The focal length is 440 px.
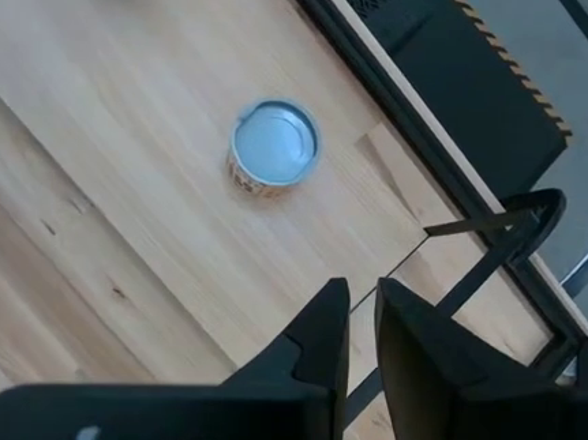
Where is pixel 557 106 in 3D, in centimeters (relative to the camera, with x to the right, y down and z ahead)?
(93.6, -40.3, 150.9)

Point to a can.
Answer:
(274, 147)

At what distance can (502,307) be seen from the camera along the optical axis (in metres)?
0.451

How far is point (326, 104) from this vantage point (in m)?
0.435

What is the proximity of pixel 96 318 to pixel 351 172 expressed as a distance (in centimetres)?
24.7

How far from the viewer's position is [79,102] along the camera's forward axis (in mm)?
350

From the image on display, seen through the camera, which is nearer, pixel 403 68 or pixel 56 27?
pixel 56 27

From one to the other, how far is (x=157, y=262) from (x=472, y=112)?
1.304 m

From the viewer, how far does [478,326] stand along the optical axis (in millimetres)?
444

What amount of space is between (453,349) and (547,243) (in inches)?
62.94

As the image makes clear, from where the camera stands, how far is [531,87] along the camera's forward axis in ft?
4.823

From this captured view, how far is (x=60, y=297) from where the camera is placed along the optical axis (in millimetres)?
370

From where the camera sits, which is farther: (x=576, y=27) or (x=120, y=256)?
(x=576, y=27)

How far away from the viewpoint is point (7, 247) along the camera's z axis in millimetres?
366

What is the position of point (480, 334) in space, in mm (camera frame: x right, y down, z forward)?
(193, 118, 443)

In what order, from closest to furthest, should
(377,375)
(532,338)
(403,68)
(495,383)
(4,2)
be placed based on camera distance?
(495,383) < (377,375) < (4,2) < (532,338) < (403,68)

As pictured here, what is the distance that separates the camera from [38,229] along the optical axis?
372 millimetres

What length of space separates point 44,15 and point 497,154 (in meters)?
1.356
